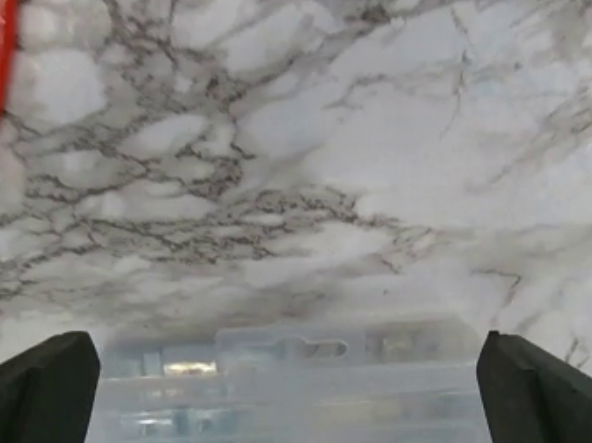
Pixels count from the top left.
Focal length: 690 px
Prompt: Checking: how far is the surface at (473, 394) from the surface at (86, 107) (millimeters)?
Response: roughly 141 mm

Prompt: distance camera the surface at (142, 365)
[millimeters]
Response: roughly 228 mm

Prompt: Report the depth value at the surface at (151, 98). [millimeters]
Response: roughly 202 mm

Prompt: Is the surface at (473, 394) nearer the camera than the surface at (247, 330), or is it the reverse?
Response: the surface at (473, 394)

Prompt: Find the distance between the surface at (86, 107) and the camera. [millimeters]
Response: roughly 203 mm

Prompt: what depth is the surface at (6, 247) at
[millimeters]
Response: roughly 217 mm

